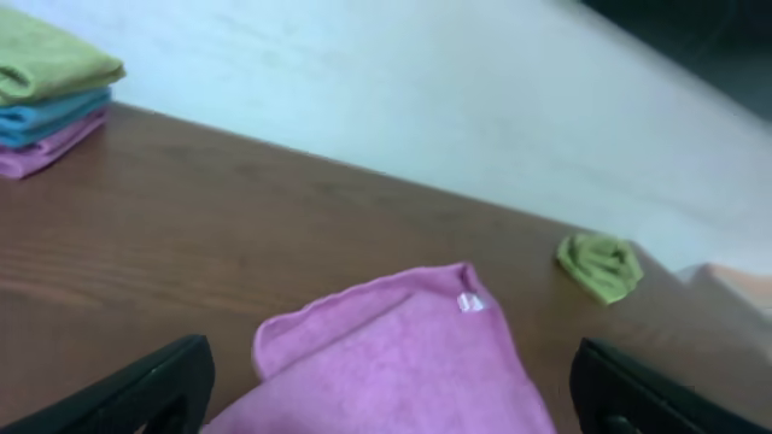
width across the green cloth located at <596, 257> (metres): 0.14
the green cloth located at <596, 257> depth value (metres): 0.68
